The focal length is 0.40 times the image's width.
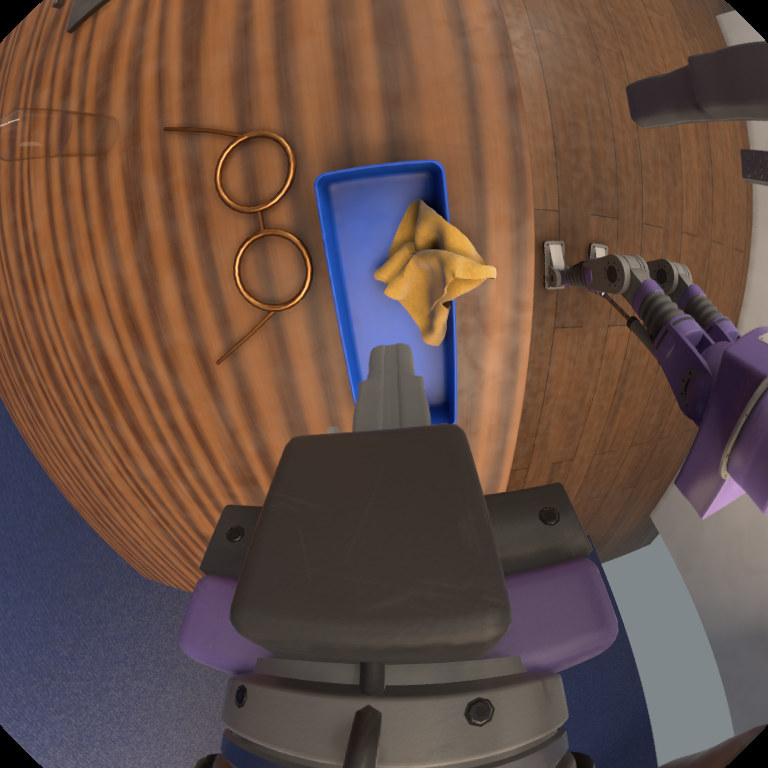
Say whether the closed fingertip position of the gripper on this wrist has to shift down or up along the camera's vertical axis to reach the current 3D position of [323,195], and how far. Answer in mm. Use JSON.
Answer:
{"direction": "up", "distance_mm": 140}

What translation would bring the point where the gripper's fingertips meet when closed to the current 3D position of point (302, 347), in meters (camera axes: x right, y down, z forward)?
(-0.089, -0.024, 0.146)

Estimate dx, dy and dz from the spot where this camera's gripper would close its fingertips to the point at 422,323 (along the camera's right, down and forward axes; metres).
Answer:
(0.033, -0.044, 0.124)

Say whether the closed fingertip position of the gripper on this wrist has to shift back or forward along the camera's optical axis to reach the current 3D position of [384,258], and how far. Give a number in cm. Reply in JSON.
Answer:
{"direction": "forward", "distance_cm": 9.6}

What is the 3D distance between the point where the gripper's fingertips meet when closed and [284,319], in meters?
0.175

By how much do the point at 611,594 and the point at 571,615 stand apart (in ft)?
8.308

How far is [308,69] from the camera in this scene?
0.554 feet

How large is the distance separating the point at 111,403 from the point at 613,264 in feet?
3.412

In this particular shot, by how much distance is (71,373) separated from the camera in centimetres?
33.3

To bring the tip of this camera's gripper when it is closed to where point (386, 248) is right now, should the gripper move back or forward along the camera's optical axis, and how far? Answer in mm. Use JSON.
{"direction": "forward", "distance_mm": 91}

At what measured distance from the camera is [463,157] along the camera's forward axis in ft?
0.707

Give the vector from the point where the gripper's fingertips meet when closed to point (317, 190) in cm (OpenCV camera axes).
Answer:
(-5.5, -13.3, 3.2)

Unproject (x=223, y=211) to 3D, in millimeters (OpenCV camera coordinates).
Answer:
(-155, -167, 239)

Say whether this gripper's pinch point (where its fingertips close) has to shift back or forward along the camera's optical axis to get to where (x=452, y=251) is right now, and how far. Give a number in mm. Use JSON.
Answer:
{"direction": "forward", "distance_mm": 51}

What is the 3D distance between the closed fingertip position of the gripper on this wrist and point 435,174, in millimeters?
172

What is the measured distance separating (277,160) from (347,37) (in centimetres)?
14.4

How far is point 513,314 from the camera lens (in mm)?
291

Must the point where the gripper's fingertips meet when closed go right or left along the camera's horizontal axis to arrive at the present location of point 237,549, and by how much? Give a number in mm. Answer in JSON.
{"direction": "left", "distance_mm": 36}

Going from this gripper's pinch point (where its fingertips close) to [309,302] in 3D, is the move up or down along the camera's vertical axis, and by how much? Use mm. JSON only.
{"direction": "up", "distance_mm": 66}

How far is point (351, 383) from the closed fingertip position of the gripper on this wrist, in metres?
0.124
